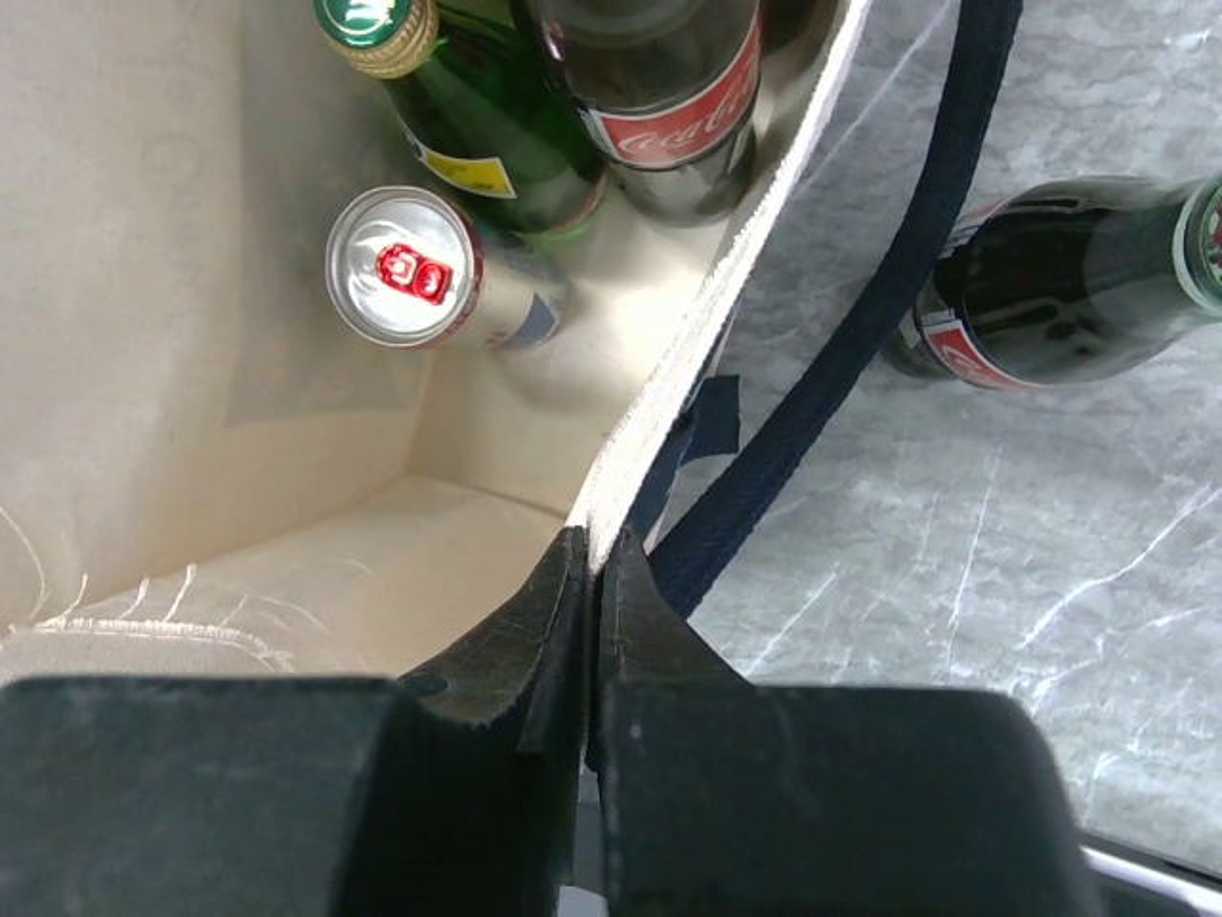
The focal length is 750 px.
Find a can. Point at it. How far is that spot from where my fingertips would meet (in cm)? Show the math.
Where the fingertips would meet: pixel (598, 547), depth ≈ 14.9 cm
Can: pixel (417, 276), depth ≈ 24.2 cm
Ahead = object depth − fingertip depth = 24.2 − 14.9 = 9.3 cm
Right of the fingertips ≈ -6.2 cm
Down from the fingertips ≈ -7.6 cm
Distance = √(ahead² + right² + down²) = √(9.3² + (-6.2)² + (-7.6)²) = 13.5 cm
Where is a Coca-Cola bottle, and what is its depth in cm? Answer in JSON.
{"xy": [1062, 285], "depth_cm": 16.7}
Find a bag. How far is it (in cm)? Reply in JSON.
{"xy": [249, 491], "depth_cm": 25.7}
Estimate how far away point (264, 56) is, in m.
0.230
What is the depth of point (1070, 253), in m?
0.165
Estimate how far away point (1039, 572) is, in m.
0.352
